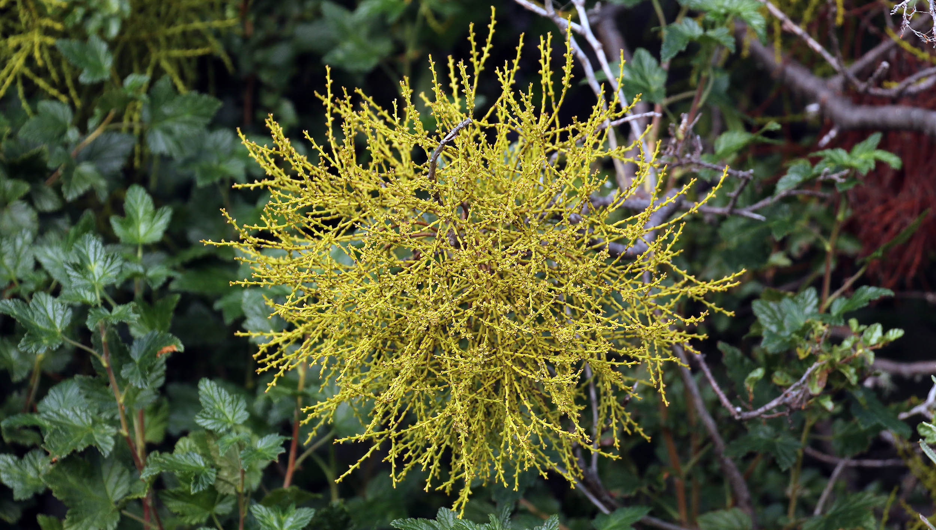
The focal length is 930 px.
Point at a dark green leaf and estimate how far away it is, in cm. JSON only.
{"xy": [72, 422], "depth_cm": 55.6}
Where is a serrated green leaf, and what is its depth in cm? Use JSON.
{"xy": [176, 118], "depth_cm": 68.4}
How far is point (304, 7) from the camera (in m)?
0.824
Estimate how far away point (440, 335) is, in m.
0.462
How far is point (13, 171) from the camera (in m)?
0.662
